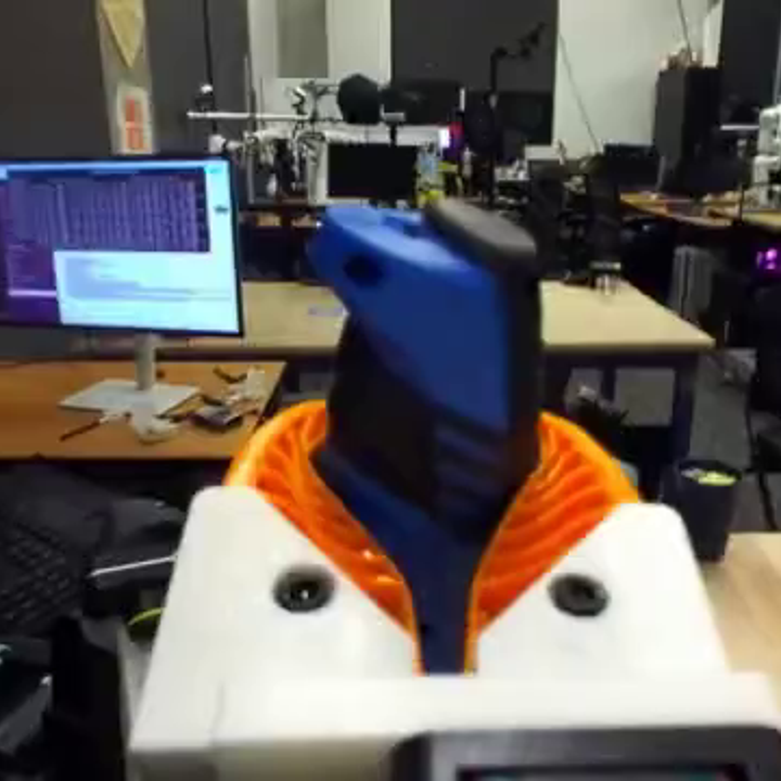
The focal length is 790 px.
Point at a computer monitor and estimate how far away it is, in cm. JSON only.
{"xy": [111, 246], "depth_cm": 167.3}
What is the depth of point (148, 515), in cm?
99.6
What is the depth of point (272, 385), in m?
1.907
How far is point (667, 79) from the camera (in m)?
6.271
